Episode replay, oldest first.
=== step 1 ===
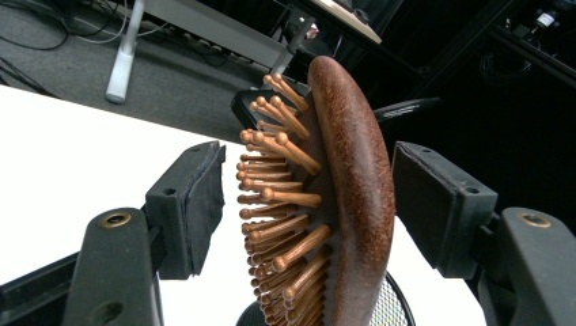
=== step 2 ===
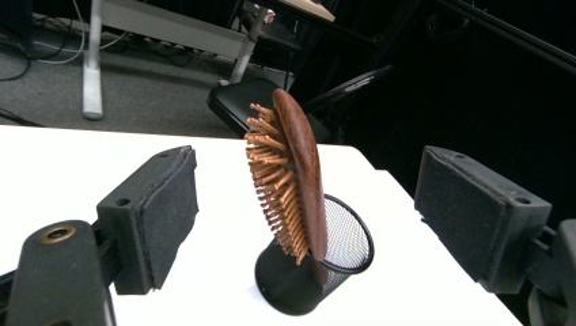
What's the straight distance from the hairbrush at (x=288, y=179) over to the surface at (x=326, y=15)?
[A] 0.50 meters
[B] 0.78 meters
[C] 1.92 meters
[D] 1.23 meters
D

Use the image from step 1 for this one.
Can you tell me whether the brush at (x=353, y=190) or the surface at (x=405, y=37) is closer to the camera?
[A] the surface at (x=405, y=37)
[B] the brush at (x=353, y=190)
B

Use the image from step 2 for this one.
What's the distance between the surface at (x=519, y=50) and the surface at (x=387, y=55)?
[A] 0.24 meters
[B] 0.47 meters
B

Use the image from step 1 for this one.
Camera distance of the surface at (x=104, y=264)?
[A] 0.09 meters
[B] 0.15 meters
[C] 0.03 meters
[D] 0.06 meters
D

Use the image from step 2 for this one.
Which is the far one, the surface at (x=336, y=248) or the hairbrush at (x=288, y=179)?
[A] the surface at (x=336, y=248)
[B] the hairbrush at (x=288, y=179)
A

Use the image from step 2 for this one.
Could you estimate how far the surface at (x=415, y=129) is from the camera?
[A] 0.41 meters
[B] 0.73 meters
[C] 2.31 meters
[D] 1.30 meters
D

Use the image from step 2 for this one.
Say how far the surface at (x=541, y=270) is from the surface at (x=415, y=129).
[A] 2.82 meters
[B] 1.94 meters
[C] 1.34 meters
C

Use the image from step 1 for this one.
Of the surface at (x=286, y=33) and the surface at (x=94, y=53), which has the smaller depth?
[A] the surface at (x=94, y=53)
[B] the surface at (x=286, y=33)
A

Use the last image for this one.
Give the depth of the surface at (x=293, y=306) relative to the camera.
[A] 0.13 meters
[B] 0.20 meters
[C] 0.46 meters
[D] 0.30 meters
D

